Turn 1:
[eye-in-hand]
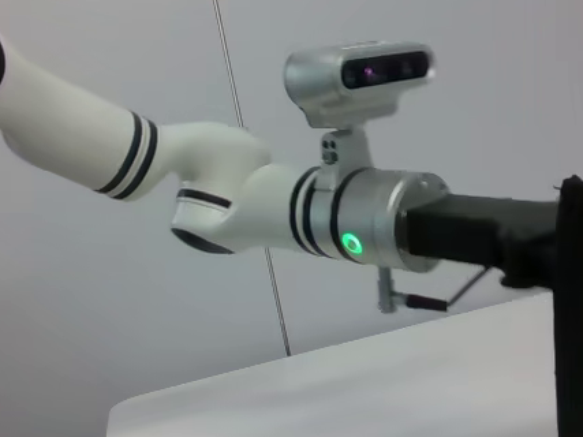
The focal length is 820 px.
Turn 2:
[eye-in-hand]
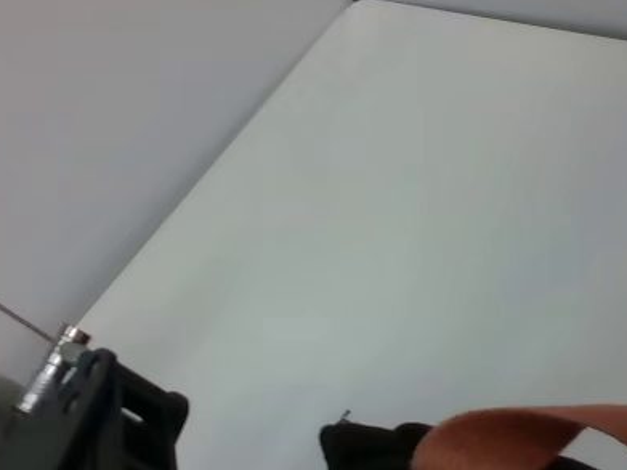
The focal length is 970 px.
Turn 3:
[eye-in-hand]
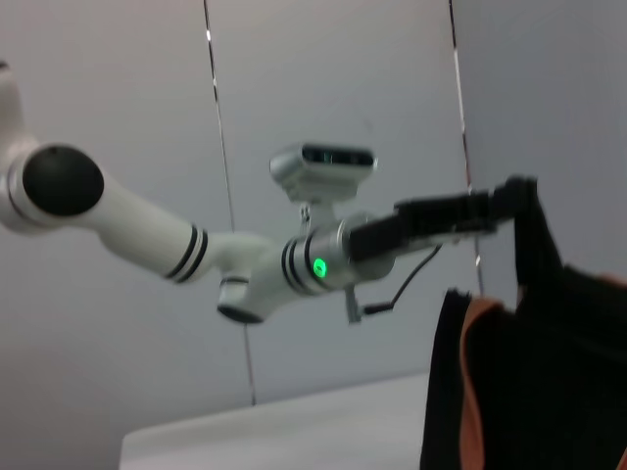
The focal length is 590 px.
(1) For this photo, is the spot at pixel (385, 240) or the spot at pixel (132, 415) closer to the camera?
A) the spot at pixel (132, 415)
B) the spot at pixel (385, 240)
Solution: B
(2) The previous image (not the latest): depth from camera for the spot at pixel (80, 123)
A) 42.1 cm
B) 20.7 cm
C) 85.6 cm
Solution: C
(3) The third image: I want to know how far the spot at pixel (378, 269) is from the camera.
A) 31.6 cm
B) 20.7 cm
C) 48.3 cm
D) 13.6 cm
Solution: C
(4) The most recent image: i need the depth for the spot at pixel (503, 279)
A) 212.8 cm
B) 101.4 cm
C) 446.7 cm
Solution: B
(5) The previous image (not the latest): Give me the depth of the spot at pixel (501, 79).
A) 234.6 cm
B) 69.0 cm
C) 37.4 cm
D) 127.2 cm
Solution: B
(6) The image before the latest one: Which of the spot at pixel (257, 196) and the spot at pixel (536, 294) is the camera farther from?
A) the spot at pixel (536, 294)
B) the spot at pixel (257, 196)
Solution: B
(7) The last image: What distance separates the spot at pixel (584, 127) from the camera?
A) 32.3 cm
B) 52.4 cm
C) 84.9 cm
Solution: C
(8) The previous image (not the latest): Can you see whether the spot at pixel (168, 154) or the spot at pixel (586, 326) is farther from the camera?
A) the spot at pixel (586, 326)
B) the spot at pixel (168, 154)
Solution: B
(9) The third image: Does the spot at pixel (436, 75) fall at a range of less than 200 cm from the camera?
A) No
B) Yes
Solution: B
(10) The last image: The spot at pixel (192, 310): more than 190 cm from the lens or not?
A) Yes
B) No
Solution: B
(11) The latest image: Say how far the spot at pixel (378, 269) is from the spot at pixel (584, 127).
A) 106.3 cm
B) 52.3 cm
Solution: B
